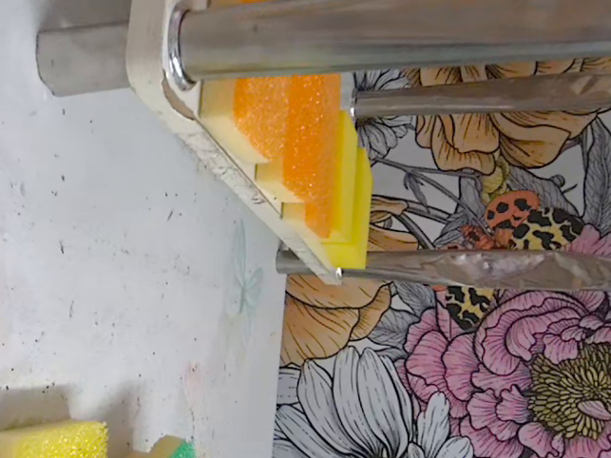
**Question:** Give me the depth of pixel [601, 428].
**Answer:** Estimated at 0.753 m.

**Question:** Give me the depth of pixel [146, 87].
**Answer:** Estimated at 0.255 m.

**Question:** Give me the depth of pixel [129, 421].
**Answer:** Estimated at 0.365 m.

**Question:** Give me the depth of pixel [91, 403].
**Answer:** Estimated at 0.319 m.

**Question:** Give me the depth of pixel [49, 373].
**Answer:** Estimated at 0.278 m.

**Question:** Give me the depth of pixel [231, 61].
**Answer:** Estimated at 0.254 m.

